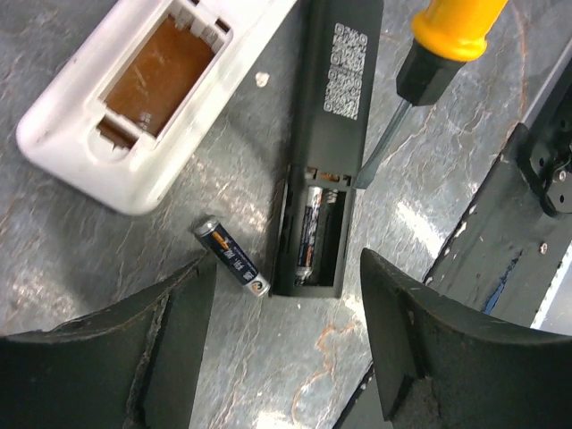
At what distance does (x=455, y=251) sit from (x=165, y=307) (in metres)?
0.193

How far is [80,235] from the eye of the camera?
0.425ft

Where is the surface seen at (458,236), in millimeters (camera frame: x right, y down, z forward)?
(108, 14, 226)

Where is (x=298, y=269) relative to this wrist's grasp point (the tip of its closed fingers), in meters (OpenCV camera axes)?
(0.005, 0.005, 0.011)

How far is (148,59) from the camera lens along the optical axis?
12.8 cm

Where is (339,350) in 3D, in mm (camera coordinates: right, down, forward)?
(26, 73, 188)

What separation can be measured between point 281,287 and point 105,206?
0.262 feet

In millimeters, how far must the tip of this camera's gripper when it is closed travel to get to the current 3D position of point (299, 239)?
16

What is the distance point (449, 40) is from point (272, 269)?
0.385 feet

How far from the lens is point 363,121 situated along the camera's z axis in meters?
0.169

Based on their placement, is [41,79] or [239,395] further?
[239,395]

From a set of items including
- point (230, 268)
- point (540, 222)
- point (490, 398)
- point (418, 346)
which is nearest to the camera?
point (490, 398)

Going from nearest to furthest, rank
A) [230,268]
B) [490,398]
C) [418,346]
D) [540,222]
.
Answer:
[490,398] < [418,346] < [230,268] < [540,222]

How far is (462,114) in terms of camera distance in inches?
8.76

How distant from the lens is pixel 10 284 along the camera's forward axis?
121 millimetres

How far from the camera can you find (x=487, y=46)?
0.231 m

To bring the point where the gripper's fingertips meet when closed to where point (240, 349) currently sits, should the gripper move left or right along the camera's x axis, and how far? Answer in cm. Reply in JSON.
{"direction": "left", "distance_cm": 2.1}

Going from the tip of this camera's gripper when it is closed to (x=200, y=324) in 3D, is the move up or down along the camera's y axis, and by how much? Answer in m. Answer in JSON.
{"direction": "down", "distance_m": 0.020}

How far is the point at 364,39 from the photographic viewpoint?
167 millimetres

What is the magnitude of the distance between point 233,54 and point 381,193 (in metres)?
0.107

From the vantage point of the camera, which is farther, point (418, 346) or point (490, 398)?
point (418, 346)

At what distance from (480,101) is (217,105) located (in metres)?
0.184

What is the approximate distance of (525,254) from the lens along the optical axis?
0.258 m

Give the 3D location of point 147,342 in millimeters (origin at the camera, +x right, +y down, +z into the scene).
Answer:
(-33, 29, 80)

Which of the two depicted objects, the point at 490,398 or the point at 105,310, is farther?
the point at 105,310

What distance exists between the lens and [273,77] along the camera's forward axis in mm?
162

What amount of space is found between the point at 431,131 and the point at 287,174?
104 mm
